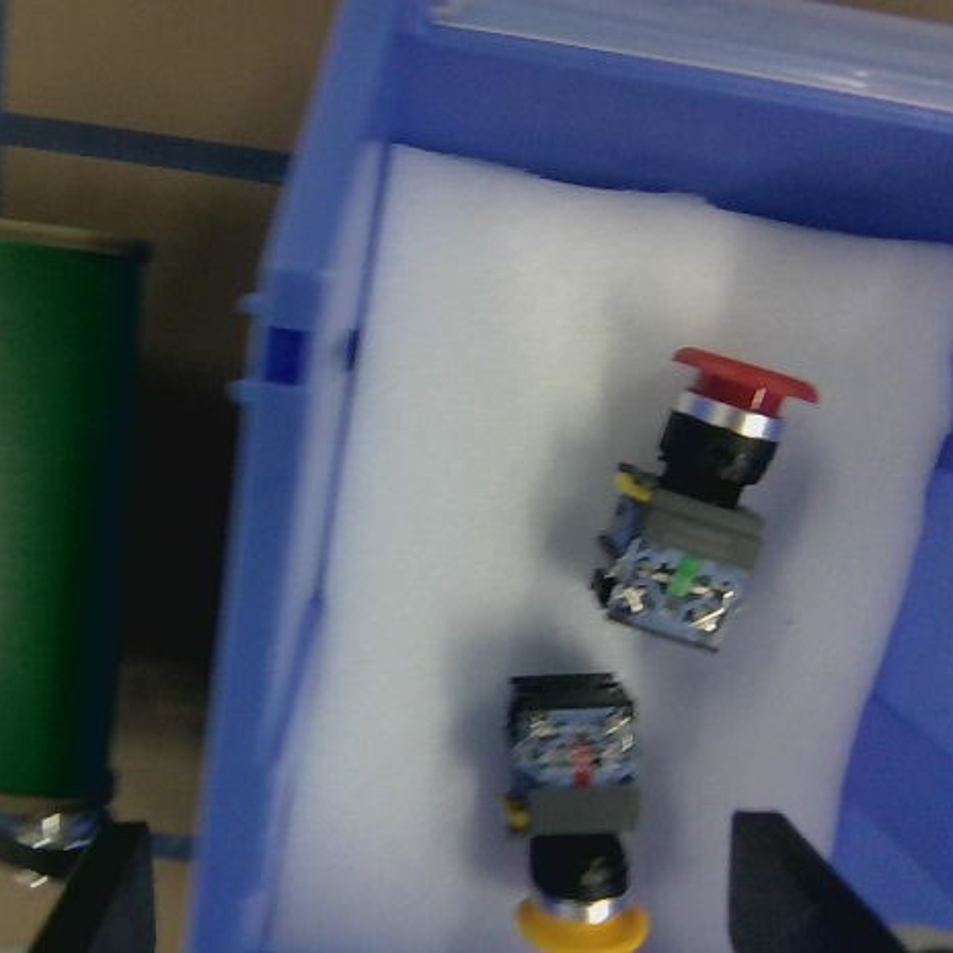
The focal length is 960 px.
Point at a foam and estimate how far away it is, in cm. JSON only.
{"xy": [535, 302], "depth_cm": 30.4}
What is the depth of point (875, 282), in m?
0.299
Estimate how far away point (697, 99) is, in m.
0.243
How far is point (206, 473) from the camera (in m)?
0.327
